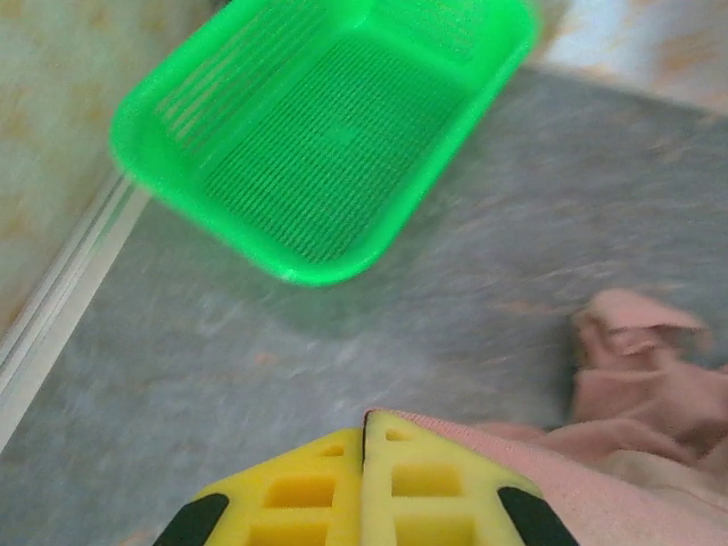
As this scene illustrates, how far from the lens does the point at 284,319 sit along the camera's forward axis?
16.18 inches

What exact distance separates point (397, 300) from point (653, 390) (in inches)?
8.52

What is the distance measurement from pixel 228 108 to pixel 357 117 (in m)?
0.137

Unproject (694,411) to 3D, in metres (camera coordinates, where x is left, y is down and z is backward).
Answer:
(-0.247, 0.101, -0.325)

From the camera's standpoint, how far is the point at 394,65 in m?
0.518

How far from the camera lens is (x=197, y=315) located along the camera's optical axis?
1.348 ft

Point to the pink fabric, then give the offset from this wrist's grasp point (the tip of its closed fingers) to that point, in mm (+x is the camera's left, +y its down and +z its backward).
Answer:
(637,393), offset (-218, 59, -254)

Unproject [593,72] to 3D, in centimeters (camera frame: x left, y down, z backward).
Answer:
(-28.3, -24.4, -53.4)

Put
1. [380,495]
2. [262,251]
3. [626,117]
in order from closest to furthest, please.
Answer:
[380,495] → [262,251] → [626,117]

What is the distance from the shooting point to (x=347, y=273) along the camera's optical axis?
12.79 inches

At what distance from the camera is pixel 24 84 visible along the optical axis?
1.272 ft

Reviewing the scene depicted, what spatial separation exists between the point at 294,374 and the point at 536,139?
36.2cm

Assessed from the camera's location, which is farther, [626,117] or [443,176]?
[626,117]

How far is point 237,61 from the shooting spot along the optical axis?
0.442 metres

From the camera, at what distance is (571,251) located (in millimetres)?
441

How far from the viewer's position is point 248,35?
1.438ft

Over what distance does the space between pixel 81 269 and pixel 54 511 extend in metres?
0.211

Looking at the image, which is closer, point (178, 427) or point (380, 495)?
point (380, 495)
